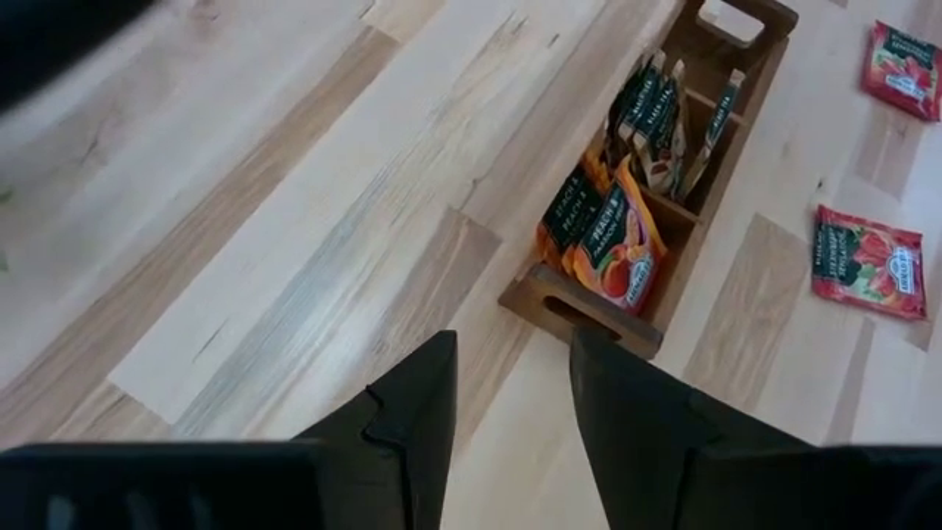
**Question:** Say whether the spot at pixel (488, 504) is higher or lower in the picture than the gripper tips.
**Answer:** The spot at pixel (488, 504) is lower in the picture.

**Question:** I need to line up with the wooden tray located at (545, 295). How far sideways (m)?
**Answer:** 0.023 metres to the right.

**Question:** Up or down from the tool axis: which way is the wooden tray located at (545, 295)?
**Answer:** Shift down.

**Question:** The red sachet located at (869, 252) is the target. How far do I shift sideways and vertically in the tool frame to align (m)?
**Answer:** Shift 0.252 metres to the right and 0.041 metres down.

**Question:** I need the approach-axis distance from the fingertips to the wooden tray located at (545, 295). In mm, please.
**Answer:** It's 113 millimetres.

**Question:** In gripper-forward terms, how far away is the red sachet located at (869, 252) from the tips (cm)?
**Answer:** About 20.4 centimetres.

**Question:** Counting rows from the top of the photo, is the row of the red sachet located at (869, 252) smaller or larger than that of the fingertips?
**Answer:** The row number is smaller for the red sachet located at (869, 252).

